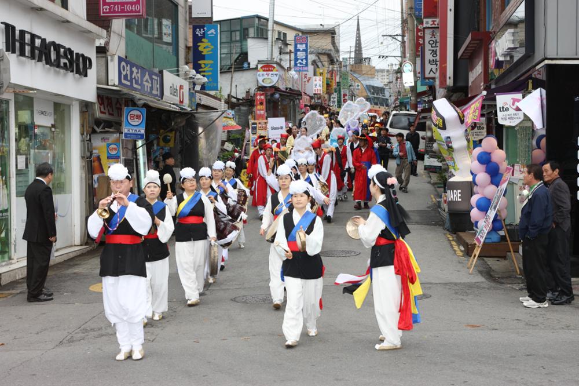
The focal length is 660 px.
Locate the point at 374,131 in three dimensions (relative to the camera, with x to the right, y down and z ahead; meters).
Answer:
(2.94, -2.12, 22.58)

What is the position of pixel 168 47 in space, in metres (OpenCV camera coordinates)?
(-3.71, -4.43, 20.03)

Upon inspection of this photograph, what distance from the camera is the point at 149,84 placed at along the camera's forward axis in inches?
632

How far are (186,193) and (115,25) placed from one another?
772cm

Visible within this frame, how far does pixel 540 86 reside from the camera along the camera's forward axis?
10.6 metres

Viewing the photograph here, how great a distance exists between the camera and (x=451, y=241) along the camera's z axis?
1369 centimetres

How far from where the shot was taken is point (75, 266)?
12359 mm

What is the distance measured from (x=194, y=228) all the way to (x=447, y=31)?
45.0 ft

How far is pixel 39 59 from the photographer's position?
1164cm

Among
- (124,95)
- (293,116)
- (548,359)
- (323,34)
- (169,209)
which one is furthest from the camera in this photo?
(323,34)

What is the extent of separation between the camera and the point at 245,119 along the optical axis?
3778 centimetres

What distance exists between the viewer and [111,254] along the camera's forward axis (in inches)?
249

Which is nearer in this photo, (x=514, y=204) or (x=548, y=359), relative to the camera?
(x=548, y=359)

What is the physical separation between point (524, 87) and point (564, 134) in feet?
4.80

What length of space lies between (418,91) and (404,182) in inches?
806

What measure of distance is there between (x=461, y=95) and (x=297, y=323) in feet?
57.6

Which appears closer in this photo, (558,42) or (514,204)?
(558,42)

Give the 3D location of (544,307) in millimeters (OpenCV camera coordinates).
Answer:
(3306, 1482, 8492)

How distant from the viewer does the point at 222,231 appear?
399 inches

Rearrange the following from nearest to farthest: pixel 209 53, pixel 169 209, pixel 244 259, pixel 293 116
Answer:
pixel 169 209 → pixel 244 259 → pixel 209 53 → pixel 293 116

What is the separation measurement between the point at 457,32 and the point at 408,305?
1572 cm

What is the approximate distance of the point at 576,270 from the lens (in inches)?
400

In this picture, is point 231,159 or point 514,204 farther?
point 231,159
